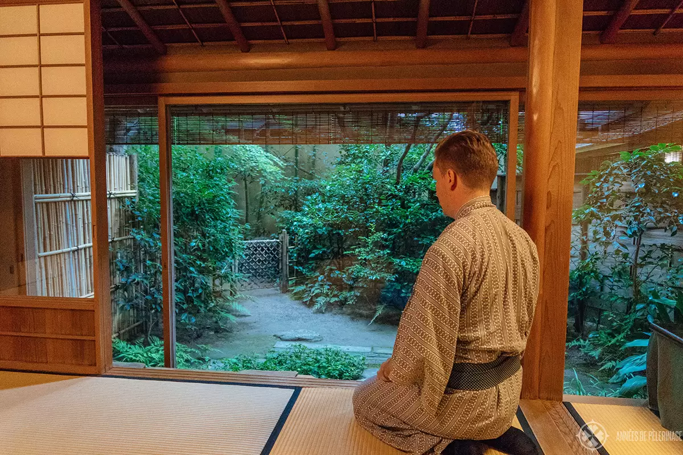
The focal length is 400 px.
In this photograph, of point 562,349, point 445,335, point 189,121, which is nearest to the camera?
point 445,335

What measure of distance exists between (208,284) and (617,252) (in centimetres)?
396

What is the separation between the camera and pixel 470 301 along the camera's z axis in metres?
1.38

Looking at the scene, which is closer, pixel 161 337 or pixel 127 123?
pixel 127 123

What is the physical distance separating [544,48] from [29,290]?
3659mm

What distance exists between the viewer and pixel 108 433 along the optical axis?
1778 millimetres

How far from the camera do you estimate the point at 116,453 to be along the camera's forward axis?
1637mm

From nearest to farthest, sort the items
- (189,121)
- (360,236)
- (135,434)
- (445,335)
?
(445,335)
(135,434)
(189,121)
(360,236)

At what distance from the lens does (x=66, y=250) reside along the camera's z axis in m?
2.95

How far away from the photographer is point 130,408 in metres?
2.01

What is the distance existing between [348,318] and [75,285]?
95.9 inches

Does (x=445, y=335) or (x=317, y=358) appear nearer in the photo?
(x=445, y=335)

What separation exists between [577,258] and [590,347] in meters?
0.78

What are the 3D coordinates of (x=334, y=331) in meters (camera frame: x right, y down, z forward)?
(-0.07, 1.11, 4.24)

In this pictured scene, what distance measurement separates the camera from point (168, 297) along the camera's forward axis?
3.03 metres

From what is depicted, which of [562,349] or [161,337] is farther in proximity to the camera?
[161,337]

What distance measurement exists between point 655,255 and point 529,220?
207cm

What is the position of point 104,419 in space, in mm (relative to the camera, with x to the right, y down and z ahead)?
(-1132, 917, 1893)

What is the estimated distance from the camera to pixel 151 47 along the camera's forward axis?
2947 mm

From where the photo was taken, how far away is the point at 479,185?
1.44 meters

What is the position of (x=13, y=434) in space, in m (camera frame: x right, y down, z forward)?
(-1.46, 0.92, 1.77)

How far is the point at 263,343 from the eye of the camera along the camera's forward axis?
4328mm

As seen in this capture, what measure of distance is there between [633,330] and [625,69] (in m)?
2.13
